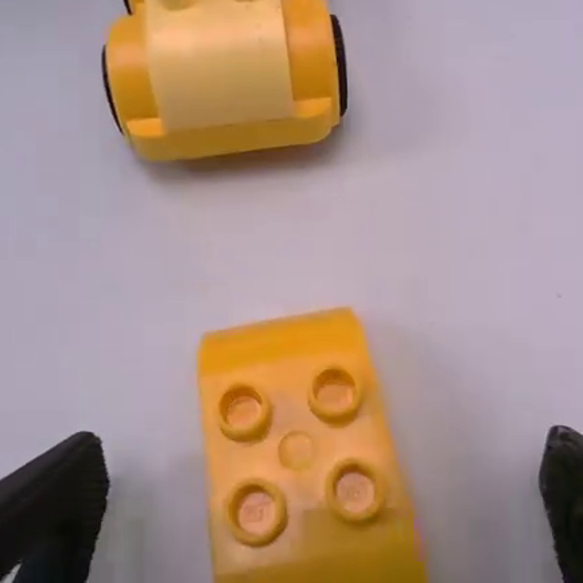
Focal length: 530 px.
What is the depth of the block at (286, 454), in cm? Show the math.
True size ≈ 3.0 cm
Edges: (208, 463), (393, 444)
Apparent size = √((393 − 208)² + (463 − 444)²) = 186 px
Distance from the camera = focal length × true size ÷ apparent size = 530 × 3.0 ÷ 186 = 8.5 cm
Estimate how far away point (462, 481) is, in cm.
10.5
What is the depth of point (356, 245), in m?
0.134
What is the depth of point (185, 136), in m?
0.128
